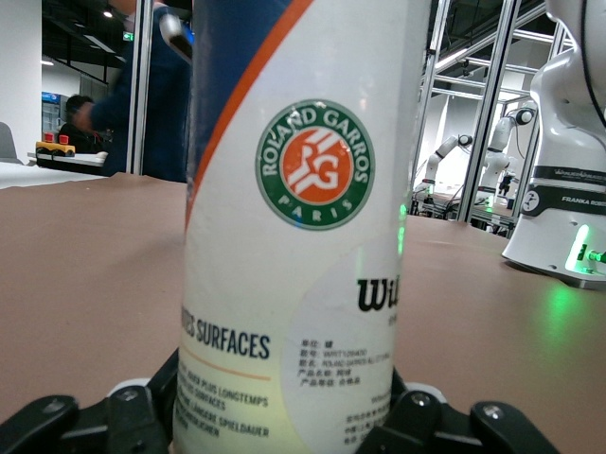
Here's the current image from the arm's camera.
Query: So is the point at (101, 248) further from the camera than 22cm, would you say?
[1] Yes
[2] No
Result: 1
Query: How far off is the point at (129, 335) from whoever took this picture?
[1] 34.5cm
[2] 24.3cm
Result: 2
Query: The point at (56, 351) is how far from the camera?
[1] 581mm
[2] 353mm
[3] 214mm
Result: 3
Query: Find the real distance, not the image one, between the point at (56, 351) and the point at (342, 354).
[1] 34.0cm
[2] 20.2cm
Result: 2
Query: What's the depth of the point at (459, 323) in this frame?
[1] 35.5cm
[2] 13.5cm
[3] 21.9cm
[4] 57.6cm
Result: 1
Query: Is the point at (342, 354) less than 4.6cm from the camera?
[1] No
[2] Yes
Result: 1
